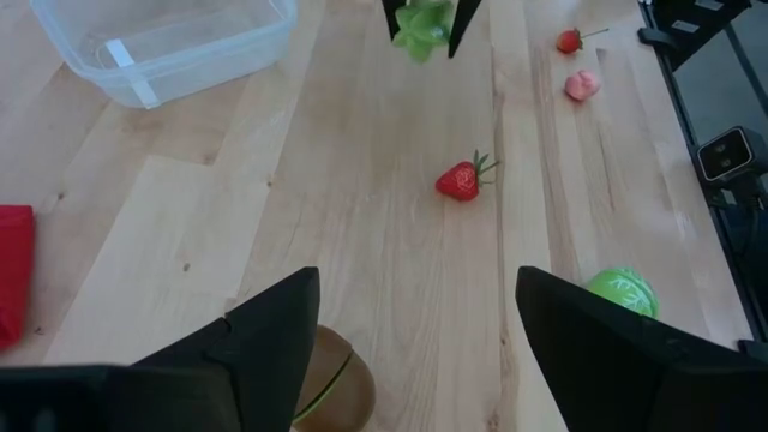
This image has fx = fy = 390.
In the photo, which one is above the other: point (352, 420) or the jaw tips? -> The jaw tips.
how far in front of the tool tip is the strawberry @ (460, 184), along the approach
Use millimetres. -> 206 mm.
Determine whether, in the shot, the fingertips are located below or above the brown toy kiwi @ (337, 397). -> Above.
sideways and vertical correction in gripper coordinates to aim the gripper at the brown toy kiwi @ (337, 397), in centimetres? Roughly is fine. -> Left by 4 cm, down by 10 cm.
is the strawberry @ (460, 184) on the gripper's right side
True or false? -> True.
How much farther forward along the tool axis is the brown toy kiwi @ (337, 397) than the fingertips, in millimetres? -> 63 mm.
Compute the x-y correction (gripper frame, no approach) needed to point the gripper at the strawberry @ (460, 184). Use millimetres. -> Right by 48 mm, down by 24 mm.
